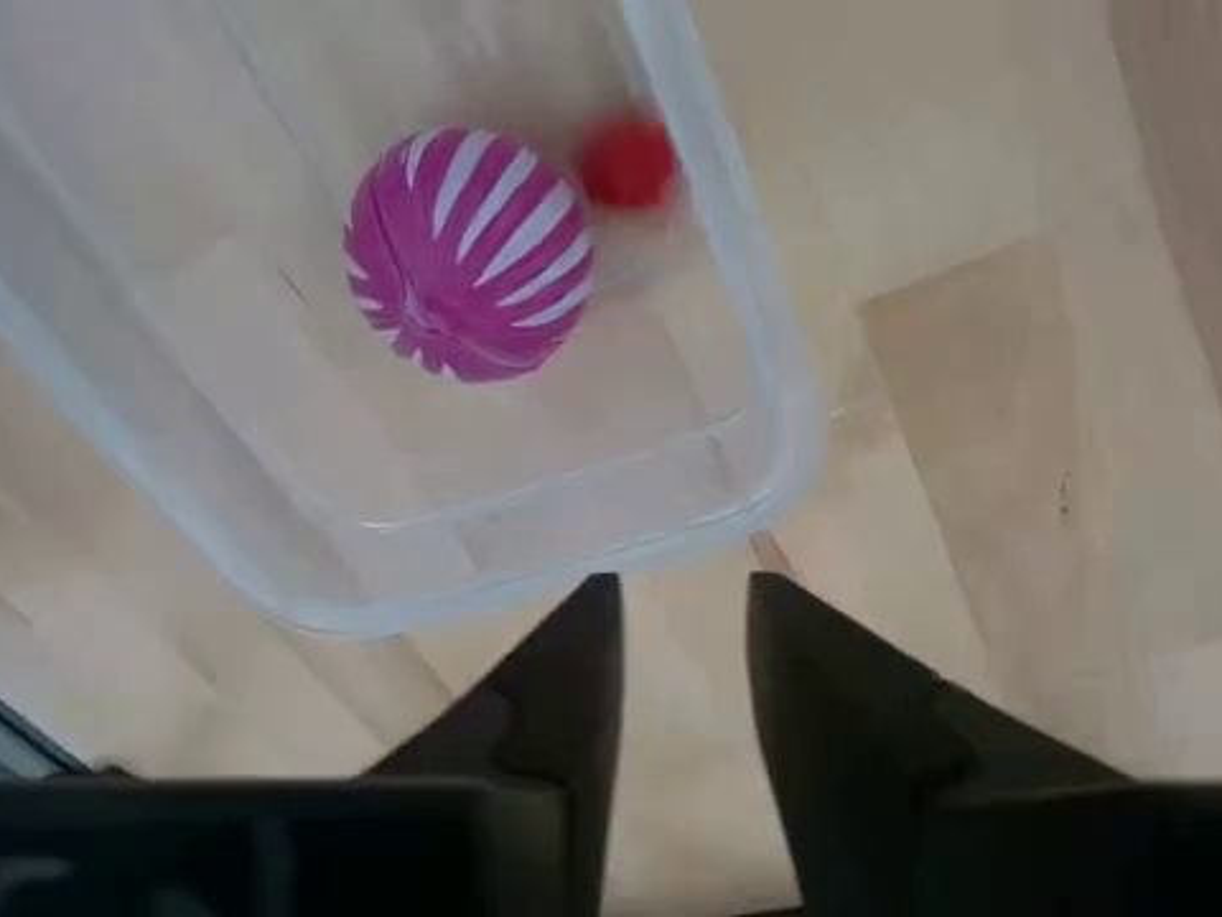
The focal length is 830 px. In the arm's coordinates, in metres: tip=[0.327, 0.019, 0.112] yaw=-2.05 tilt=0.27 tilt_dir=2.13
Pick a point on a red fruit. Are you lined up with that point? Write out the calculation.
Red fruit: at (627, 156)
Going straight down, the gripper lands at: (733, 272)
Offset right in the image: about -0.026 m
Offset up in the image: about 0.028 m
Image right, in the arm's axes = (cos(yaw), sin(yaw)) = (cos(-2.05), sin(-2.05)) = (-0.461, -0.887)
Image up, in the arm's axes = (-sin(yaw), cos(yaw)) = (0.887, -0.461)
Move = offset right * image right + offset up * image up = -0.026 * (-0.461, -0.887) + 0.028 * (0.887, -0.461) = (0.037, 0.010) m
New position = tip + move = (0.327, 0.019) + (0.037, 0.010) = (0.364, 0.029) m
Distance to move = sqrt(0.037^2 + 0.010^2) = 0.038 m
Lined up (within 0.02 m)? 0.038 >= 0.02, so no
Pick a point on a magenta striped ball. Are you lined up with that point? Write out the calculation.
Magenta striped ball: at (467, 233)
Going straight down, the gripper lands at: (733, 272)
Offset right in the image: about -0.052 m
Offset up in the image: about 0.022 m
Image right, in the arm's axes = (cos(yaw), sin(yaw)) = (cos(-2.05), sin(-2.05)) = (-0.461, -0.887)
Image up, in the arm's axes = (-sin(yaw), cos(yaw)) = (0.887, -0.461)
Move = offset right * image right + offset up * image up = -0.052 * (-0.461, -0.887) + 0.022 * (0.887, -0.461) = (0.043, 0.036) m
New position = tip + move = (0.327, 0.019) + (0.043, 0.036) = (0.370, 0.055) m
Distance to move = sqrt(0.043^2 + 0.036^2) = 0.056 m
Lined up (within 0.02 m)? 0.056 >= 0.02, so no
